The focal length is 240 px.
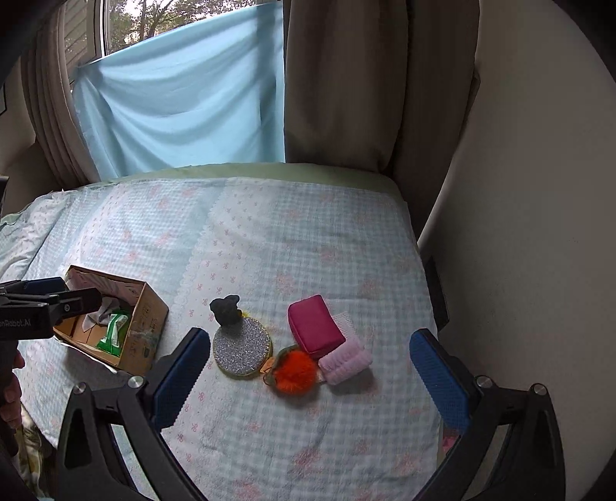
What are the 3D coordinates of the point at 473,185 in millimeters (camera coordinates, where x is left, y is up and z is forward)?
(-443, 209, 494)

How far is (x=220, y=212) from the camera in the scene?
1.959 ft

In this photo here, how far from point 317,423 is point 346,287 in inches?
10.25

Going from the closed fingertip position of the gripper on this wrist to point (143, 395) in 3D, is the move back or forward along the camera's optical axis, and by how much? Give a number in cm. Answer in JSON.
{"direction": "back", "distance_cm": 7.0}

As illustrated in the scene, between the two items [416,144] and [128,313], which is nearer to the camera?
[128,313]

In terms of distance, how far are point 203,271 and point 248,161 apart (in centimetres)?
70.4

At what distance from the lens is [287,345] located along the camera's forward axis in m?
0.392

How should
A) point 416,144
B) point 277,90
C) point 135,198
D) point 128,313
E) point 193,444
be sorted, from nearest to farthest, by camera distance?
point 193,444 → point 128,313 → point 416,144 → point 135,198 → point 277,90

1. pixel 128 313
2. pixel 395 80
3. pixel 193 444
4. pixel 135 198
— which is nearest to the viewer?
pixel 193 444

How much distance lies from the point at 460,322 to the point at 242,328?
1.796 ft

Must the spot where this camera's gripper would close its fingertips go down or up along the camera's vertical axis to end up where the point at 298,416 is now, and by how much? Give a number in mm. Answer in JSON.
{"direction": "down", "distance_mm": 201}

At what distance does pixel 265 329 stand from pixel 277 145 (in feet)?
2.657

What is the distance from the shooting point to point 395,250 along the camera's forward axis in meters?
0.517

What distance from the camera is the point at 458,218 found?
583 mm

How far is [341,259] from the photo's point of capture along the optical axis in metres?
0.502

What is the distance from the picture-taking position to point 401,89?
1.633 feet

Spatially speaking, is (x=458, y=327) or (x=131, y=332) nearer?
(x=131, y=332)

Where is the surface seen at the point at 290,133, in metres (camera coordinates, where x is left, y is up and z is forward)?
(0.061, 0.442, 0.716)

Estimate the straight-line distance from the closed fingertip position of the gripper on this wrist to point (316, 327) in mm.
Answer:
251

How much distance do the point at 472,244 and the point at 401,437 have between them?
1.605 feet

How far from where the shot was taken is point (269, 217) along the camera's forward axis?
22.84 inches

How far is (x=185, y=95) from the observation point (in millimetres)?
708

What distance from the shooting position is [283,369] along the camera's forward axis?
0.320 metres

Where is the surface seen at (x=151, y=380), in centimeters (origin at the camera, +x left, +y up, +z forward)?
(6.0, -4.4, 6.7)

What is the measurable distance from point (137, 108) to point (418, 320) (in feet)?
4.475

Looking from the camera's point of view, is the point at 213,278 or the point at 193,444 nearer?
the point at 193,444

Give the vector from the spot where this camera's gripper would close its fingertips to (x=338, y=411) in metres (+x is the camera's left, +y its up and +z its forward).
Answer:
(-0.047, -0.196, 0.192)
